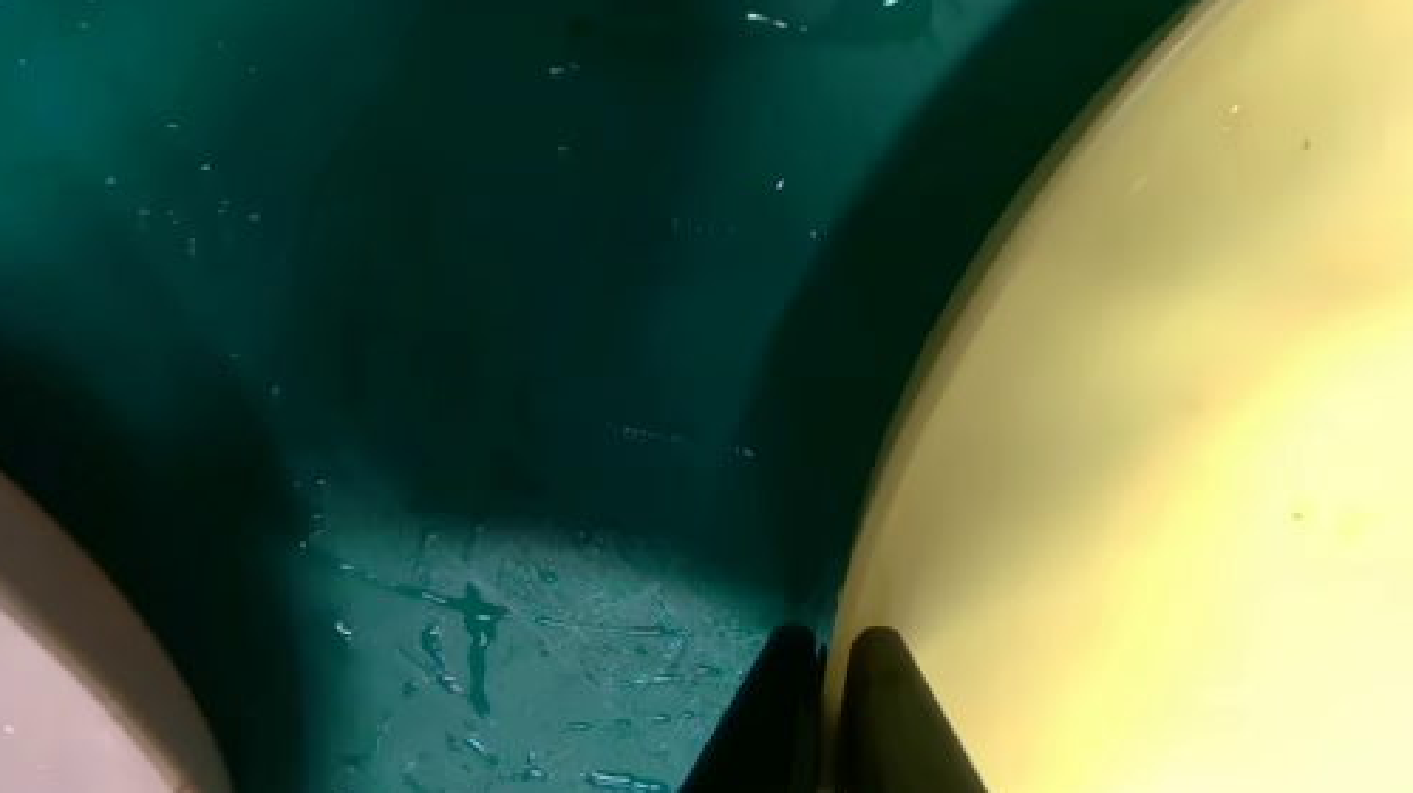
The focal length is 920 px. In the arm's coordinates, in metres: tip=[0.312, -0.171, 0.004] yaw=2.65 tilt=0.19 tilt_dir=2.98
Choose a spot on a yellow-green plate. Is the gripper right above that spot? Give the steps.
Yellow-green plate: at (1340, 344)
Spot straight below the gripper: (814, 628)
Offset right in the image ≈ 0.058 m
Offset up in the image ≈ 0.031 m
Image right, in the arm's axes = (cos(yaw), sin(yaw)) = (cos(2.65), sin(2.65)) = (-0.882, 0.472)
Image up, in the arm's axes = (-sin(yaw), cos(yaw)) = (-0.472, -0.882)
Move = offset right × image right + offset up × image up = 0.058 × (-0.882, 0.472) + 0.031 × (-0.472, -0.882) = (-0.066, 0.000) m
Target = tip + move = (0.312, -0.171) + (-0.066, 0.000) = (0.246, -0.171) m
Distance to move = √((-0.066)² + 0.000²) = 0.066 m
Lined up (within 0.02 m)? 0.066 ≥ 0.02, so no
